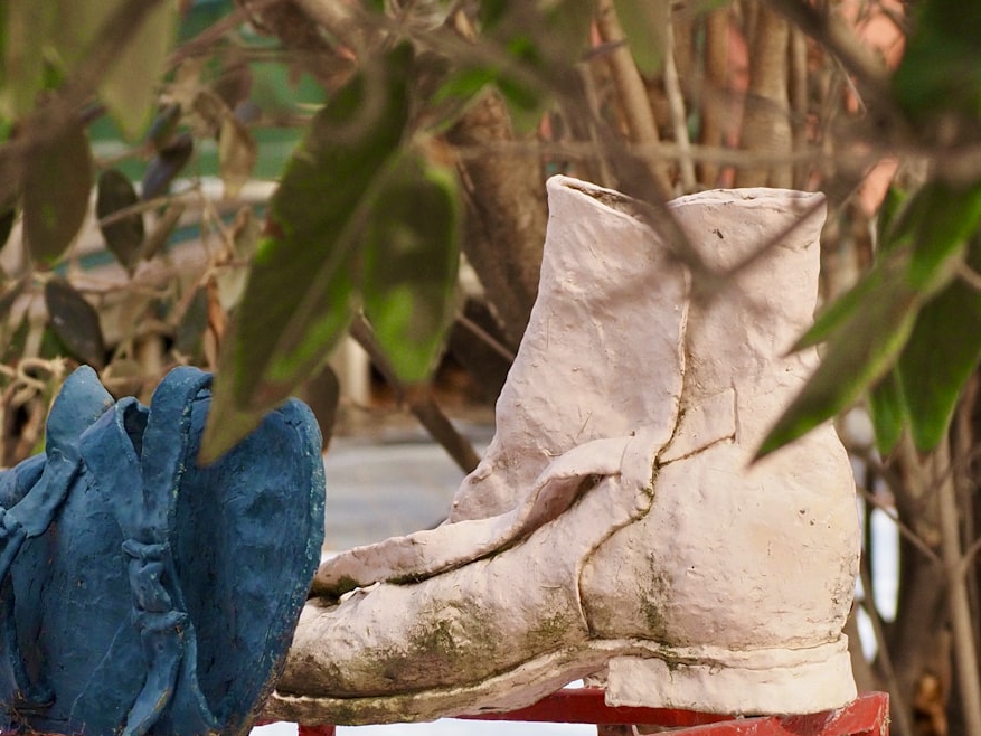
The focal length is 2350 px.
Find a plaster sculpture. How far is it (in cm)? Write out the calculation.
Position in the image: (618, 499)
Edges: (430, 718), (823, 208)
Apparent span = √((823 − 430)² + (718 − 208)²) = 644 px
Actual span ≈ 33.5 cm
Depth = focal length × actual span / apparent span = 2350 × 33.5 / 644 = 122.2 cm
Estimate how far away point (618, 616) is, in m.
1.20
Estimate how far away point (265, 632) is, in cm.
113.8
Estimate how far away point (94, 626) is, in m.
1.19
